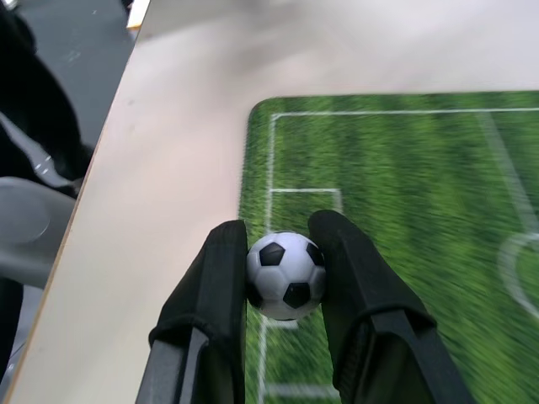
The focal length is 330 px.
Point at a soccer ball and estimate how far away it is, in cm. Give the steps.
Position in the image: (286, 270)
Endpoints: (286, 231), (286, 321)
Apparent size = 321 - 231 = 90 px
Actual size: about 2.2 cm
Depth = focal length * actual size / apparent size = 330 * 2.2 / 90 = 8.1 cm
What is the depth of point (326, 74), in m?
0.21
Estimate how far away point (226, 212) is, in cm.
16.1
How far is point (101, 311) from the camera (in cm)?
13.9
